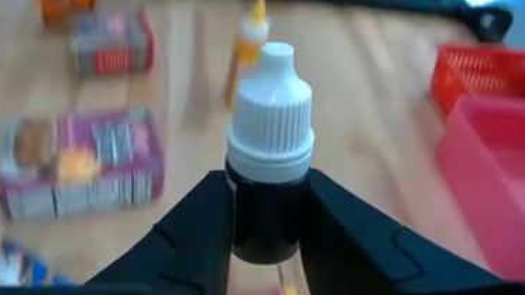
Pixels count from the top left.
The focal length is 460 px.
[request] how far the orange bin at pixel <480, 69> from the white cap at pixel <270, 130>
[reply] Roughly 57.3 cm
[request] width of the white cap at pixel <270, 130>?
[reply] Roughly 1.4 cm
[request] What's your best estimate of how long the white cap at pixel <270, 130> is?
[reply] Roughly 2.7 cm
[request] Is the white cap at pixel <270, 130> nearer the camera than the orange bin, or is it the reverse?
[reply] The white cap
